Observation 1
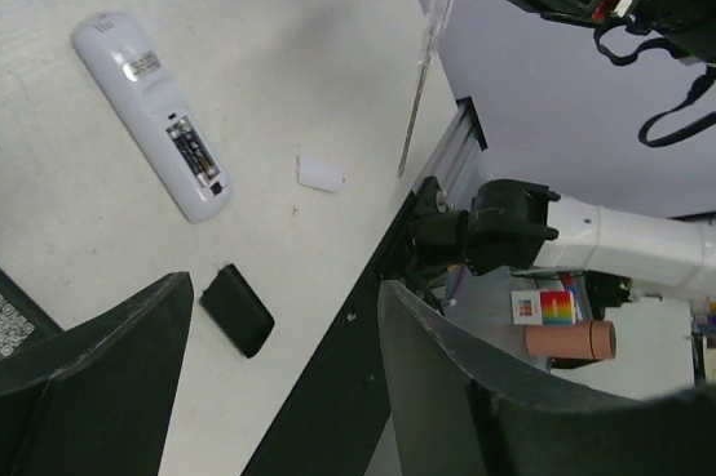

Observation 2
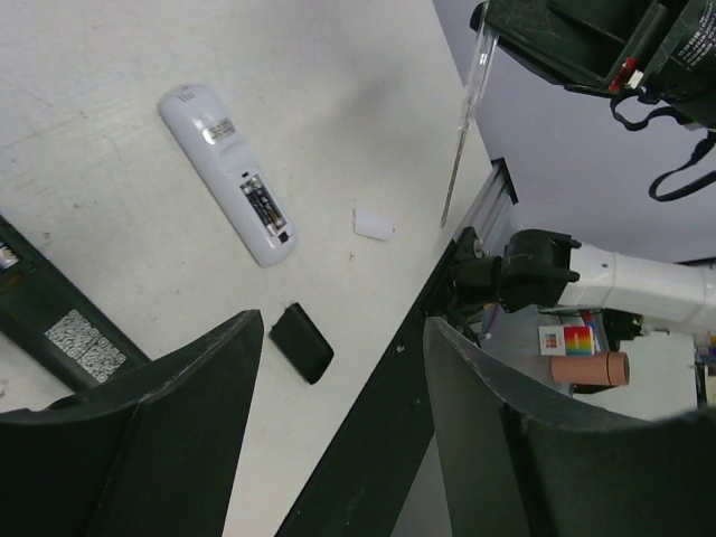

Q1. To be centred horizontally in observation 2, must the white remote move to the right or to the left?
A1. right

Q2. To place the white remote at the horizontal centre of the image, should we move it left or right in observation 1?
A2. right

